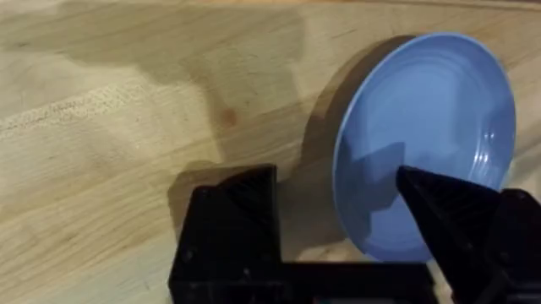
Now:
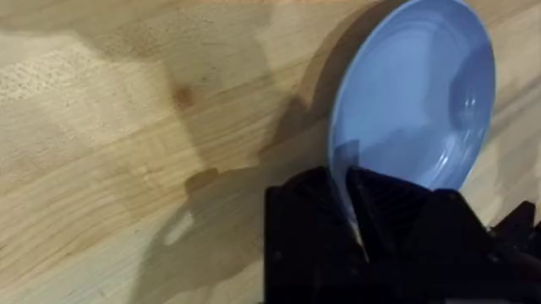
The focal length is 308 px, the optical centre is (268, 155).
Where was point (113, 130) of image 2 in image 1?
[170, 142]
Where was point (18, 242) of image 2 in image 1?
[87, 232]
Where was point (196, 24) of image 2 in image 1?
[244, 57]
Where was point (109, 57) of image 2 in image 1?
[173, 83]
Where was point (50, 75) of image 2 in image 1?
[127, 96]
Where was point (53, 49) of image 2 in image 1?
[132, 75]
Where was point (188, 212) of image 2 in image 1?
hidden
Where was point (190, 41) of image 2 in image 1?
[238, 71]
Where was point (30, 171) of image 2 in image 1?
[104, 172]
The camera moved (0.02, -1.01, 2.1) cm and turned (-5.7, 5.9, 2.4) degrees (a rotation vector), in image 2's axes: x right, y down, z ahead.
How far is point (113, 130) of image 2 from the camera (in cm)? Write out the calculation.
Same point in image 1: (170, 142)
Lens distortion: small
Corrected for the turn = (170, 142) rotated by (5.7, -5.9, -2.4) degrees = (132, 115)
Disparity in x = 132 - 113 = 19 px
Pixels from centre = 132 - 268 = -136 px
Depth = (focal length * move right - pixels from centre * move ahead) / disparity = (308 * 0.02 - (-136) * 2.1) / 19 = (6.16 - (-285.6)) / 19 = 291.76 / 19 = 15.4 cm
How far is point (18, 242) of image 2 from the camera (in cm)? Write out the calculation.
Same point in image 1: (87, 232)
Lens distortion: small
Corrected for the turn = (87, 232) rotated by (5.7, -5.9, -2.4) degrees = (49, 213)
Disparity in x = 49 - 18 = 31 px
Pixels from centre = 49 - 268 = -219 px
Depth = (focal length * move right - pixels from centre * move ahead) / disparity = (308 * 0.02 - (-219) * 2.1) / 31 = (6.16 - (-459.9)) / 31 = 466.06 / 31 = 15.0 cm
